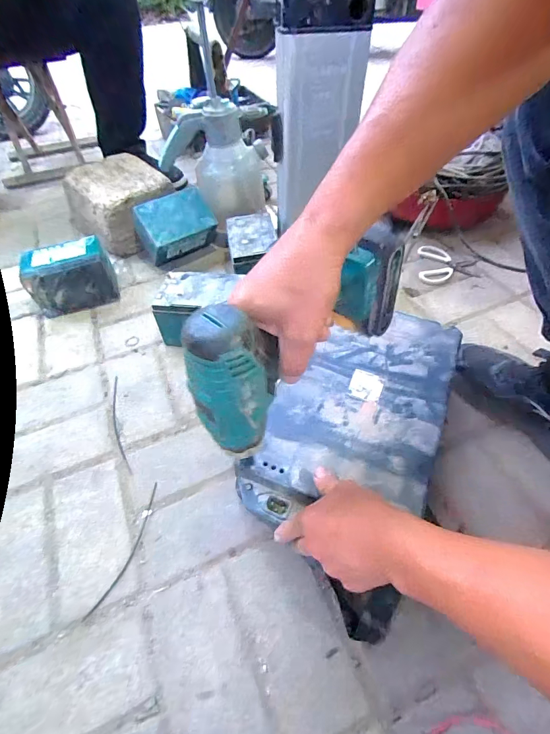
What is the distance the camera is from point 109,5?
0.802 metres

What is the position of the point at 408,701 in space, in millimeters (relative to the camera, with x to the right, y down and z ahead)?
(136, 340, 372)

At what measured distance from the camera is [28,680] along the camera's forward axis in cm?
39.2

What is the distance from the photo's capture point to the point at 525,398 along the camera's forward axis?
505 millimetres

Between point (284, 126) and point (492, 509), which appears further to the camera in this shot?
point (284, 126)

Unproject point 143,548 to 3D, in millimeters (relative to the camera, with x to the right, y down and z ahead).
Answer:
(-169, 233, 470)

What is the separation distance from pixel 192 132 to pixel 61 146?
775mm

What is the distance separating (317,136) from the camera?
2.074 feet

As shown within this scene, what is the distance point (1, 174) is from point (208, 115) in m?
0.914

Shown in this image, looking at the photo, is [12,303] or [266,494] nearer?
[266,494]

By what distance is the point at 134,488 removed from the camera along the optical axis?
1.699 feet

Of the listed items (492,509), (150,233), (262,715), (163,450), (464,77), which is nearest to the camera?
(464,77)

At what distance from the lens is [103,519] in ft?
1.615

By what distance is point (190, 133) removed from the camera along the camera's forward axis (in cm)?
73.9

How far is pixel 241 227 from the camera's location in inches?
29.96

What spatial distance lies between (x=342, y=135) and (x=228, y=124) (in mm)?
235

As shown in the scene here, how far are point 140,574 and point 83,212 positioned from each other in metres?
0.774

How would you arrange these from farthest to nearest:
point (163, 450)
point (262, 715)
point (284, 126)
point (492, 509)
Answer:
point (284, 126)
point (163, 450)
point (492, 509)
point (262, 715)

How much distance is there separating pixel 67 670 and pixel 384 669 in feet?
1.119

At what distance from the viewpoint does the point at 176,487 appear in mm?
518

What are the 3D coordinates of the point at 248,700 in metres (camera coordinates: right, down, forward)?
(-0.027, 0.342, 0.375)

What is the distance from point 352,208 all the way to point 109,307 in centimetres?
65.2

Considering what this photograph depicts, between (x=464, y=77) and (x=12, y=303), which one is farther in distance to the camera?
(x=12, y=303)
